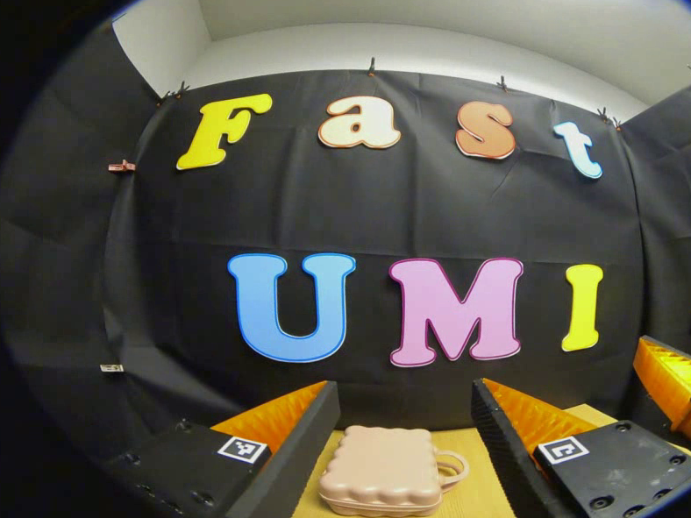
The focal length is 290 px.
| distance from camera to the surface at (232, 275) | 0.73 meters |
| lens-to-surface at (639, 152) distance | 0.62 meters |
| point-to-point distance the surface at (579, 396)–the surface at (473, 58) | 1.71 meters |
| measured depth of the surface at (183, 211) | 0.77 meters |
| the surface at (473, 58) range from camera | 0.92 meters |
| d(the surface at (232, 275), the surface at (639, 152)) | 1.65 meters |
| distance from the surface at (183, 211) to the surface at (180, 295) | 0.28 meters |
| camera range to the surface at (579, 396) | 0.60 meters |
